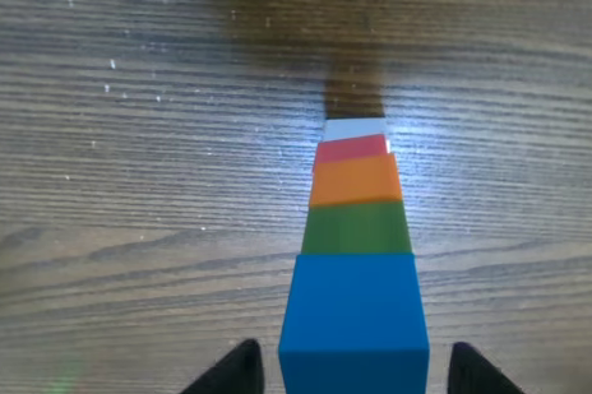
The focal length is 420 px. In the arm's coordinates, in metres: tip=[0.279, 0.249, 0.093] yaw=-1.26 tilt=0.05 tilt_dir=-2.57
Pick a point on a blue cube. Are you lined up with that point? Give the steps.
Blue cube: at (354, 344)
Where the gripper would land: (358, 362)
Offset right in the picture ~ -0.001 m
Offset up in the picture ~ 0.020 m
Picture right, in the arm's axes = (cos(yaw), sin(yaw)) = (cos(-1.26), sin(-1.26)) = (0.306, -0.952)
Picture up, in the arm's axes = (-sin(yaw), cos(yaw)) = (0.952, 0.306)
Move = offset right * picture right + offset up * picture up = -0.001 * (0.306, -0.952) + 0.020 * (0.952, 0.306) = (0.019, 0.007) m
New position = tip + move = (0.279, 0.249) + (0.019, 0.007) = (0.298, 0.256) m
Length of the move = sqrt(0.019**2 + 0.007**2) = 0.02025 m
Lined up (within 0.02 m)? 0.02025 >= 0.02, so no
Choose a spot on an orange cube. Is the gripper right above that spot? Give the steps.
Orange cube: at (354, 180)
Where the gripper would land: (358, 362)
Offset right in the picture ~ -0.001 m
Offset up in the picture ~ 0.026 m
Picture right, in the arm's axes = (cos(yaw), sin(yaw)) = (cos(-1.26), sin(-1.26)) = (0.306, -0.952)
Picture up, in the arm's axes = (-sin(yaw), cos(yaw)) = (0.952, 0.306)
Move = offset right * picture right + offset up * picture up = -0.001 * (0.306, -0.952) + 0.026 * (0.952, 0.306) = (0.024, 0.009) m
New position = tip + move = (0.279, 0.249) + (0.024, 0.009) = (0.303, 0.258) m
Length of the move = sqrt(0.024**2 + 0.009**2) = 0.026 m
Lined up (within 0.02 m)? 0.026 >= 0.02, so no
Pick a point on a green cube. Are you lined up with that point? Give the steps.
Green cube: at (356, 228)
Where the gripper would land: (358, 362)
Offset right in the picture ~ -0.001 m
Offset up in the picture ~ 0.024 m
Picture right, in the arm's axes = (cos(yaw), sin(yaw)) = (cos(-1.26), sin(-1.26)) = (0.306, -0.952)
Picture up, in the arm's axes = (-sin(yaw), cos(yaw)) = (0.952, 0.306)
Move = offset right * picture right + offset up * picture up = -0.001 * (0.306, -0.952) + 0.024 * (0.952, 0.306) = (0.023, 0.008) m
New position = tip + move = (0.279, 0.249) + (0.023, 0.008) = (0.302, 0.257) m
Length of the move = sqrt(0.023**2 + 0.008**2) = 0.024 m
Lined up (within 0.02 m)? 0.024 >= 0.02, so no
